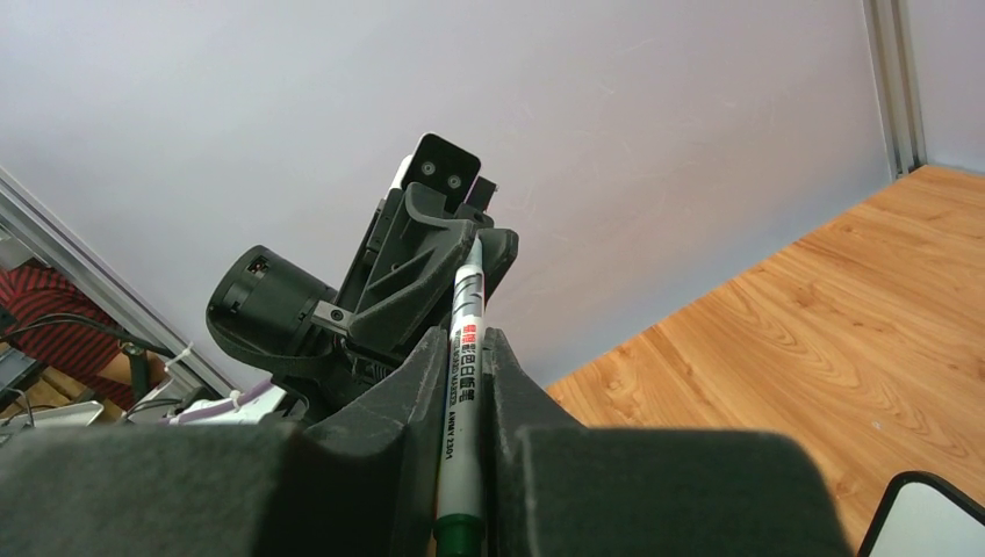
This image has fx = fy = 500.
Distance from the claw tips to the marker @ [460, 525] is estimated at 67 mm.
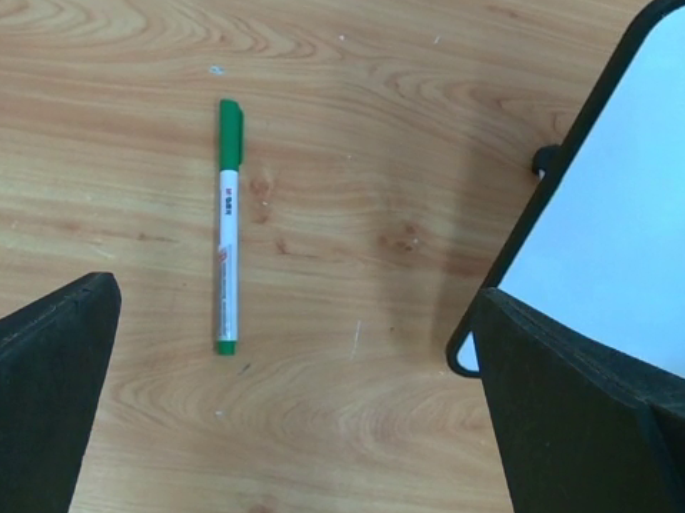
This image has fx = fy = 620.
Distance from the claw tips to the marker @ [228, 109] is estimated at 219 mm.
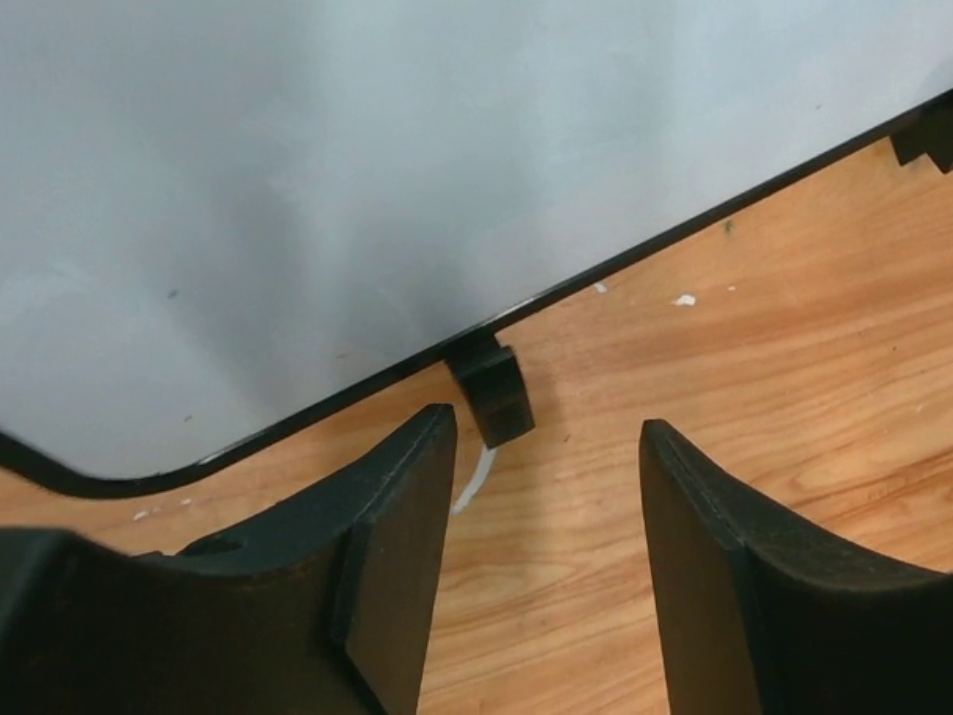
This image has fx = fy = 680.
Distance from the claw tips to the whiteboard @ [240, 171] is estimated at 84 mm.
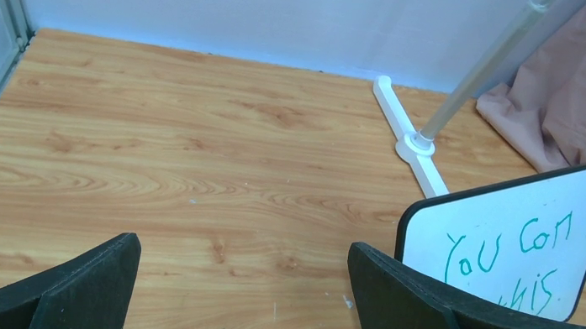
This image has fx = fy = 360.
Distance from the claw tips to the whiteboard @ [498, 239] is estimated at 301 mm.
